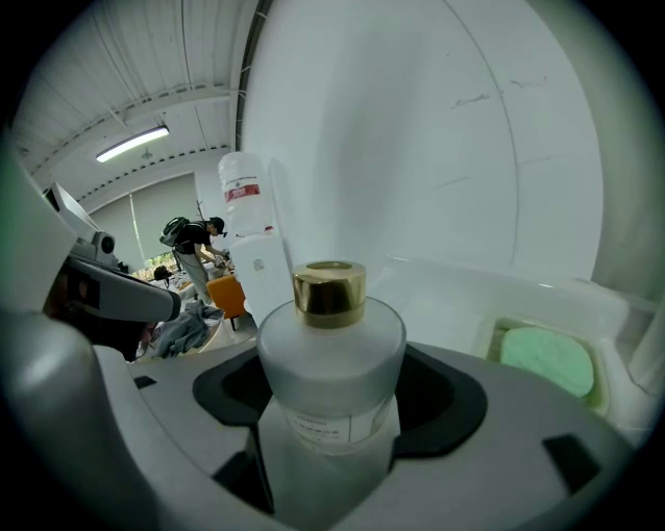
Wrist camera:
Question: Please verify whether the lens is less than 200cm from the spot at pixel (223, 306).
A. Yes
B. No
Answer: A. Yes

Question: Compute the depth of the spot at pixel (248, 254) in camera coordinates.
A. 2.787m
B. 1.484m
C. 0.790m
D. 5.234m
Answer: C. 0.790m

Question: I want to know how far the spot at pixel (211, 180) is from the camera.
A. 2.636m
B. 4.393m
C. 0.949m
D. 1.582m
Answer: A. 2.636m

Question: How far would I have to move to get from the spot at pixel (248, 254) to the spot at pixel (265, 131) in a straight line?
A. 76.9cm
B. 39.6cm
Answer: A. 76.9cm

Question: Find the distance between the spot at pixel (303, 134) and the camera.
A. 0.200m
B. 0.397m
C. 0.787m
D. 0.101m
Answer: B. 0.397m

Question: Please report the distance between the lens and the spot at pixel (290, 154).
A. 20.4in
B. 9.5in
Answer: A. 20.4in

